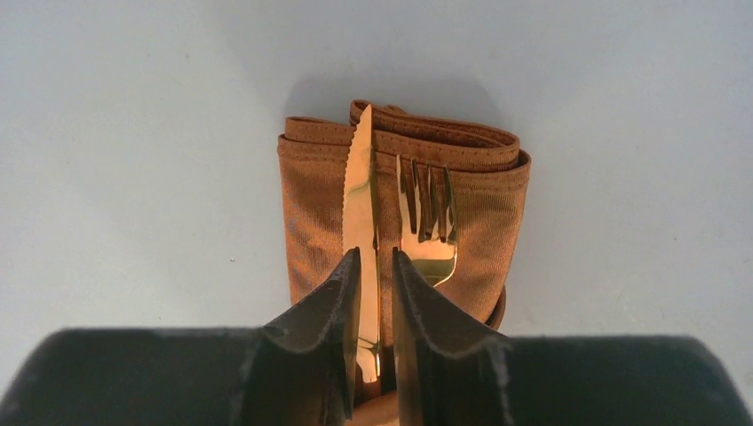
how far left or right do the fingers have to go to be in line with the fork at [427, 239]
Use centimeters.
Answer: 1.9 cm right
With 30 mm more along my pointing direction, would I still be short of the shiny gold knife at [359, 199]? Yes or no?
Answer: no
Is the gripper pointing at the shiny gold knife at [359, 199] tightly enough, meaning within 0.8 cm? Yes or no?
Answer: no
